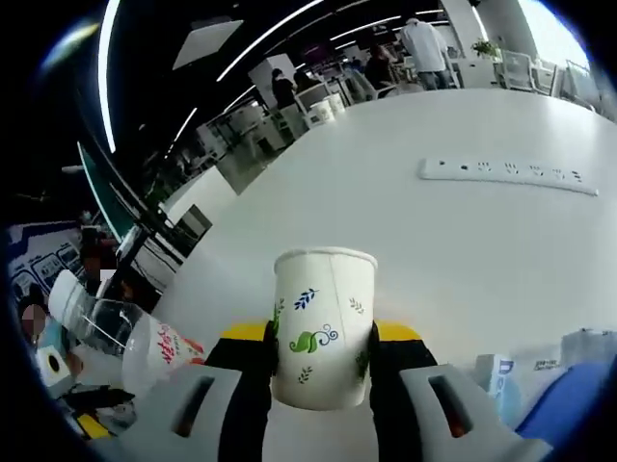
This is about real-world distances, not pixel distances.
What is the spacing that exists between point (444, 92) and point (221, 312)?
2.724 feet

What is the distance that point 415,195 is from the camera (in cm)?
21.7

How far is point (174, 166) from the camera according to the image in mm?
3809

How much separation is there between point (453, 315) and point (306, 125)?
3.120 metres

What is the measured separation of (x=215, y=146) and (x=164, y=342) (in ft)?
17.613

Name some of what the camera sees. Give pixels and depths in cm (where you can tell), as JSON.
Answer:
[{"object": "blue-and-white package", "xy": [540, 380]}, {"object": "white power strip", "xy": [508, 175]}, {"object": "white table", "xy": [463, 250], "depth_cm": 14.3}, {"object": "paper cup", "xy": [322, 327], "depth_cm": 8.5}, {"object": "clear plastic bottle", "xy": [130, 337]}]

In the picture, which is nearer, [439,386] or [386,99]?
[439,386]

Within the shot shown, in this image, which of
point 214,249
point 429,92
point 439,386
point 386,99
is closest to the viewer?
point 439,386

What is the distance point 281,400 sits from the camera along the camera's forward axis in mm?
76

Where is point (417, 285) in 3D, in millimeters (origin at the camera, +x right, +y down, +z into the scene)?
(80, 42, 146)

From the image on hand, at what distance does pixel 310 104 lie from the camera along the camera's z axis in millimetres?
2129

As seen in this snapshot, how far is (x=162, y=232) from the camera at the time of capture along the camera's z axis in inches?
16.98

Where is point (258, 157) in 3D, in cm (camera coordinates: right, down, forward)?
(-138.5, -176.9, 433.2)

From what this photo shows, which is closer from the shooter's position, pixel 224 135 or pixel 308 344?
pixel 308 344

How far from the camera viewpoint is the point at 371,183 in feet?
0.894

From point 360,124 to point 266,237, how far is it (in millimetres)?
410

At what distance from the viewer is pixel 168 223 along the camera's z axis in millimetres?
450

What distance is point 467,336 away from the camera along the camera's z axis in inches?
3.87
